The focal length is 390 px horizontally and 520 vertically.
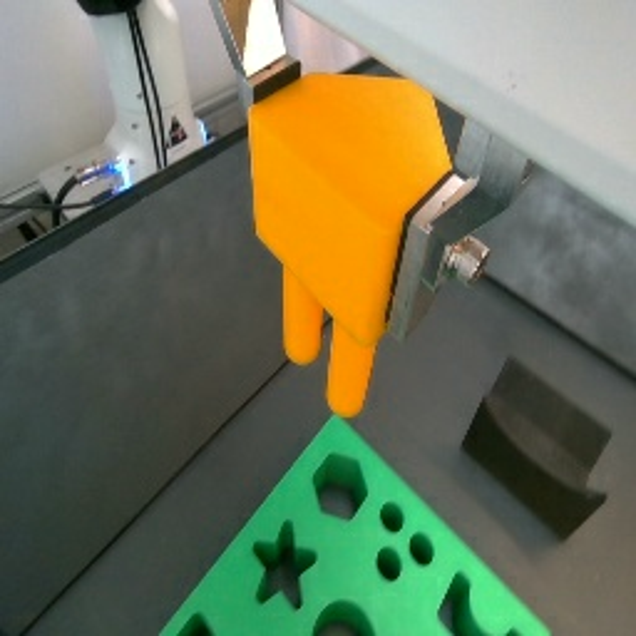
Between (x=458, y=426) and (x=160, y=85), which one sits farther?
(x=160, y=85)

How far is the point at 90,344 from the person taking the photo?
37.8 centimetres

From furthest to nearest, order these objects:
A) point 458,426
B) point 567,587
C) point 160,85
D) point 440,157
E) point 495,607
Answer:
1. point 160,85
2. point 458,426
3. point 567,587
4. point 495,607
5. point 440,157

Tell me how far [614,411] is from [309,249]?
522 mm

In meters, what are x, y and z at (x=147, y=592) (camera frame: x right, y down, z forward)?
(-0.154, 0.193, 0.364)

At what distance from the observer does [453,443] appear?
45.3cm

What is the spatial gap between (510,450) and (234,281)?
333mm

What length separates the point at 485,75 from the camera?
7.1cm

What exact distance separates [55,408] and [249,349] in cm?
20.3

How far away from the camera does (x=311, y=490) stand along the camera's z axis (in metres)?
0.368

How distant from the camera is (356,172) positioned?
12.6cm

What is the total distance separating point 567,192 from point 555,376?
20.4cm

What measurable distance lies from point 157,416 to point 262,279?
17.0 cm

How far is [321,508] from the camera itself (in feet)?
1.339

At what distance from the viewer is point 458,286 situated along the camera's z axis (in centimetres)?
59.2

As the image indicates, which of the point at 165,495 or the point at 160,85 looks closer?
the point at 165,495

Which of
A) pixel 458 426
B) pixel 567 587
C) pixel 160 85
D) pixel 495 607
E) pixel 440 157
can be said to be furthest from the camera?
pixel 160 85

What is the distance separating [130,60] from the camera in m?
0.503

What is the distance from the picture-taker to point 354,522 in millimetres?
353

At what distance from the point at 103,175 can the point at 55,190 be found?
0.398 feet

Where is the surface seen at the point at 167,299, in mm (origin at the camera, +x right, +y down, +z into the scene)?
(-155, -17, 421)

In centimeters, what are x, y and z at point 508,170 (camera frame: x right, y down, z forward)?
(4.5, -2.6, 8.8)

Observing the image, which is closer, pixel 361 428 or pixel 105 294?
pixel 105 294
